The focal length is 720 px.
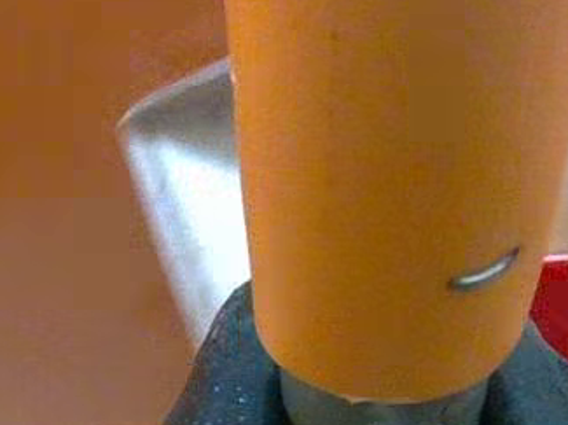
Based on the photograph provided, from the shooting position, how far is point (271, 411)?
6.4 centimetres

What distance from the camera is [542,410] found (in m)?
0.064

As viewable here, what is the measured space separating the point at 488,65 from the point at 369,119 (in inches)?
0.39

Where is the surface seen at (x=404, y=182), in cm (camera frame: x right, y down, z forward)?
(1.0, -0.2, 6.0)

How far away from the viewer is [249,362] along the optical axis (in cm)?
6.7

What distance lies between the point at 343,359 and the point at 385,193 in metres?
0.014

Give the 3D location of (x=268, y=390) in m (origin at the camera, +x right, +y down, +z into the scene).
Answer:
(-0.001, 0.017, 0.066)

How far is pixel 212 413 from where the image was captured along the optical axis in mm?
63

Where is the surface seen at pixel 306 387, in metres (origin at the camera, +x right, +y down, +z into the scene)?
(0.002, 0.016, 0.062)

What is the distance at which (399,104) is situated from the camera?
5.7 cm

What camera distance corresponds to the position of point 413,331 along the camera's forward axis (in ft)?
0.185

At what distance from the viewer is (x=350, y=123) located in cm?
5.9

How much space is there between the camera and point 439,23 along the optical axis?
5.4cm

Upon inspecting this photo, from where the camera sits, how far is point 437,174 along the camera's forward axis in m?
0.059
